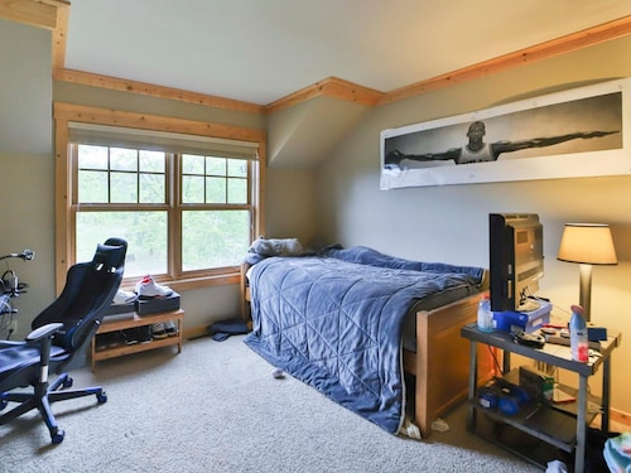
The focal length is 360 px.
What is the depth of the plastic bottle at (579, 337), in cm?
162.2
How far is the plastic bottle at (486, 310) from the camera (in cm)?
194.8
